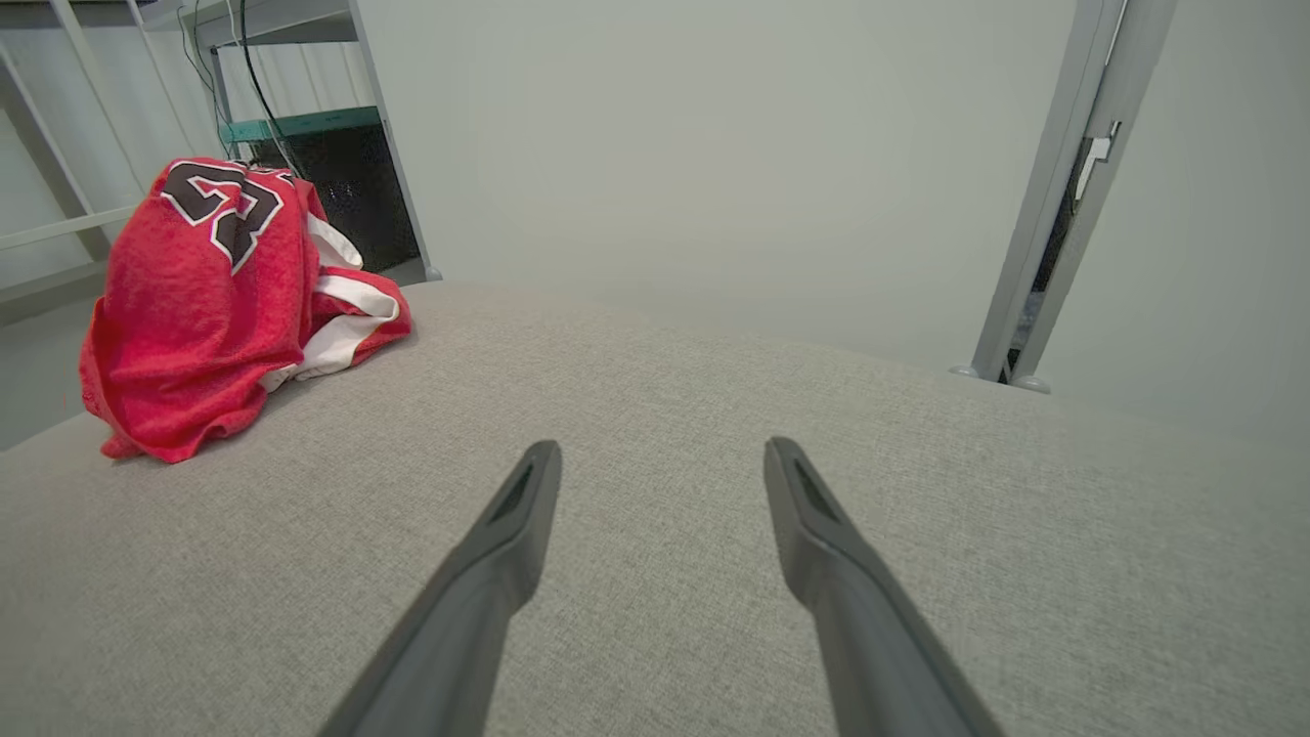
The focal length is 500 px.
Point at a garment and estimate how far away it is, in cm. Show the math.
Pixel: (219, 297)
Endpoints: (148, 191), (267, 398)
Apparent size = sqrt((267 - 148)^2 + (398 - 191)^2) = 239 px
Real size: about 14.2 cm
Depth = focal length * real size / apparent size = 500 * 14.2 / 239 = 29.7 cm
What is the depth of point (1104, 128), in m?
0.45
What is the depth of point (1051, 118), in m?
0.46
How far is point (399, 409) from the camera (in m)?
0.32
